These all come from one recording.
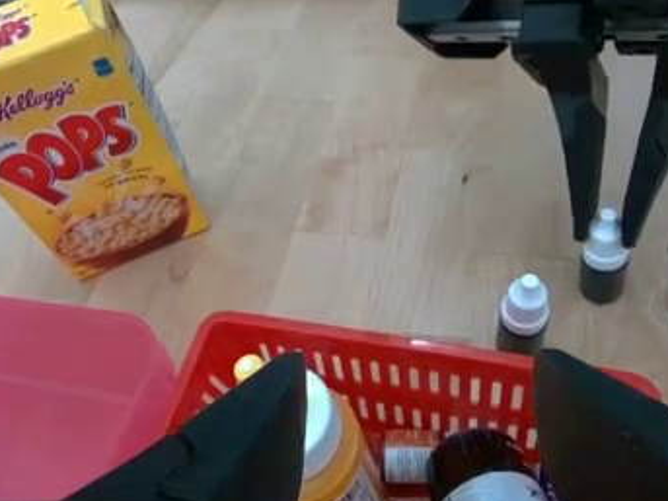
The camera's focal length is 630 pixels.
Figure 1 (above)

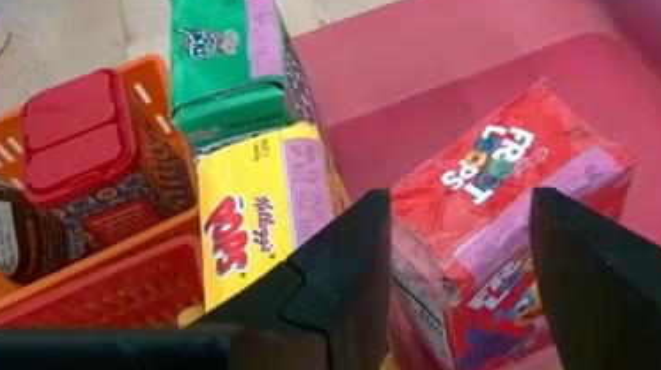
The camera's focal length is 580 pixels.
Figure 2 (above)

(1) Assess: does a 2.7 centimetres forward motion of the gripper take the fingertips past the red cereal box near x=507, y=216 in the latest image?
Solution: No.
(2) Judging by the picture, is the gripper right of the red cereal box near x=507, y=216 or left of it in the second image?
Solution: Left.
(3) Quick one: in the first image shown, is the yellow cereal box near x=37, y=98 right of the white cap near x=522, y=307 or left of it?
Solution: Left.
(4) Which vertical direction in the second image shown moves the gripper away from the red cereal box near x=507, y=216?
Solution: Up.
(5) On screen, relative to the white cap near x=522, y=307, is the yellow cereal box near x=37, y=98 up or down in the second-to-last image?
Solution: Up.
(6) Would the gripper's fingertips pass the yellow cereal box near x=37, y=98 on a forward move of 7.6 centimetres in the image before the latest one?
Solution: No.
